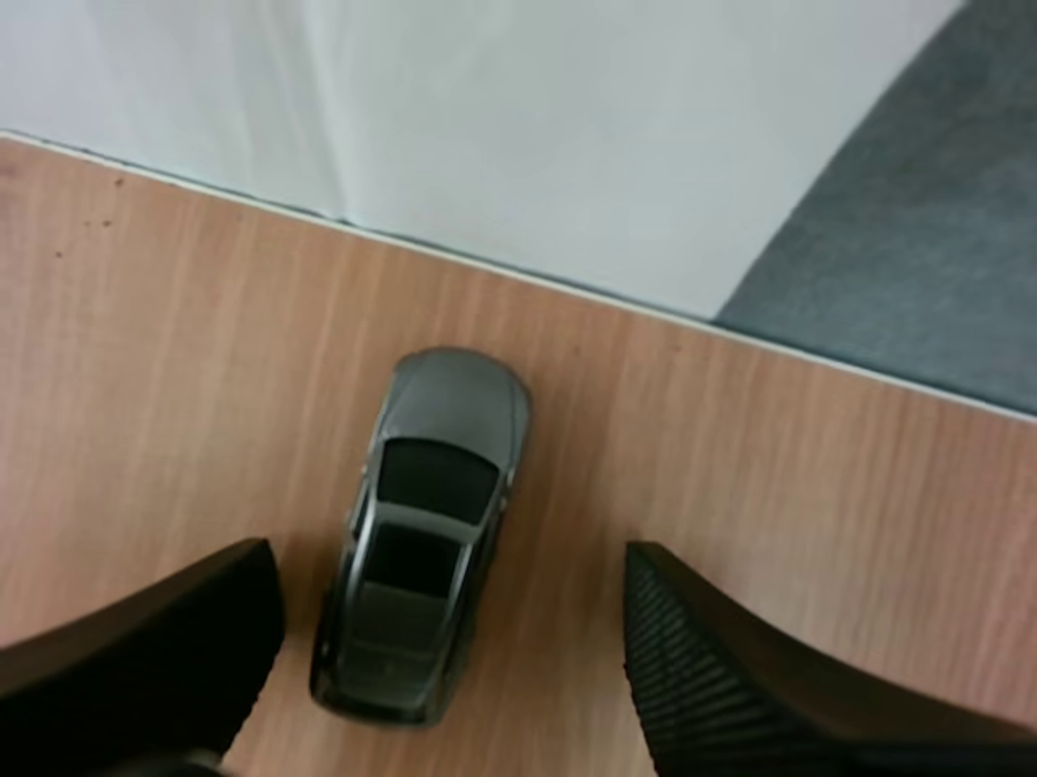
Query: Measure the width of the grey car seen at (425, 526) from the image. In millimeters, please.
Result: 24 mm, roughly.
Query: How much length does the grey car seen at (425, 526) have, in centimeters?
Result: It comes to about 6.2 cm.
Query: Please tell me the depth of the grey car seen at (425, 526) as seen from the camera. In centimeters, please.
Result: Maybe 9.9 cm.
